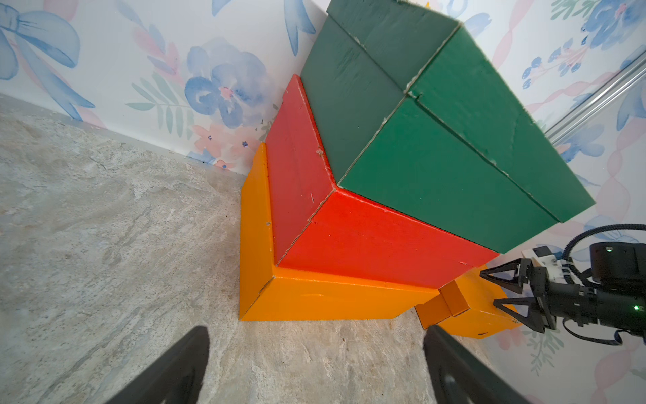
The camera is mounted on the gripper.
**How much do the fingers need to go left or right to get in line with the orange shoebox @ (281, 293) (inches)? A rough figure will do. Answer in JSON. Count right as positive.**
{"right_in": -2}

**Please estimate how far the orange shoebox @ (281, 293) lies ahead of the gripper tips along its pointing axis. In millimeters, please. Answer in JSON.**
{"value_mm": 137}

